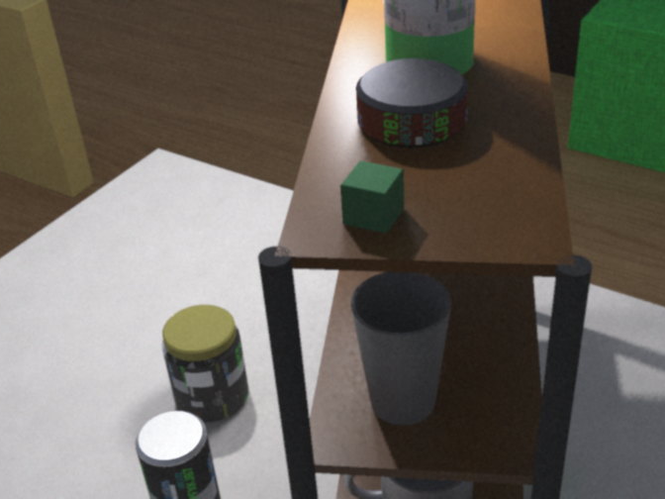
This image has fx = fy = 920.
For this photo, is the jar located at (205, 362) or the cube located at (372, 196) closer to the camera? The cube
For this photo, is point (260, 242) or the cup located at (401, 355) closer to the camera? The cup located at (401, 355)
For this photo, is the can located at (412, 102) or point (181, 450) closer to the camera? The can located at (412, 102)
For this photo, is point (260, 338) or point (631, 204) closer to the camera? Point (260, 338)
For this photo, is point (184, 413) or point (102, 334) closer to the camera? Point (184, 413)
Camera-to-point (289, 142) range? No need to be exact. About 2899mm
